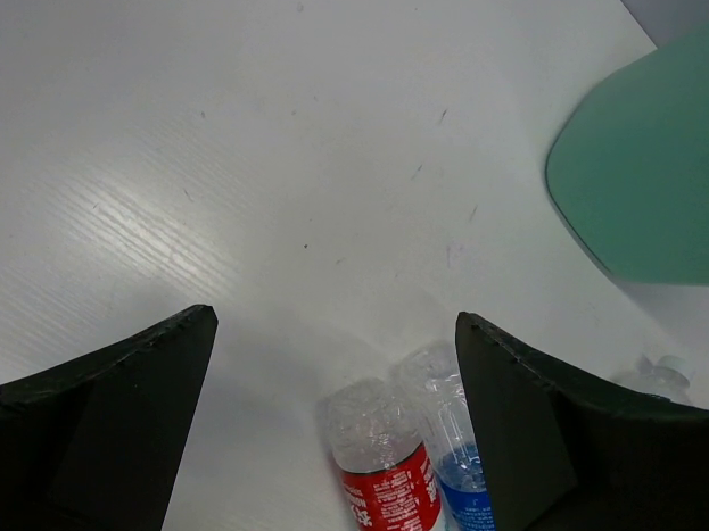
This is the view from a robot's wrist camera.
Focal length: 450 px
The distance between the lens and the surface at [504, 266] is 40.0 cm.
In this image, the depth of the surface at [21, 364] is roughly 25.5 cm.
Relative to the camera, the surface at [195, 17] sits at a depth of 30.5 cm.
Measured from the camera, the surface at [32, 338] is 25.8 cm away.
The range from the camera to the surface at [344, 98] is 34.6 cm.
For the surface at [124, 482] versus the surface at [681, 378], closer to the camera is the surface at [124, 482].
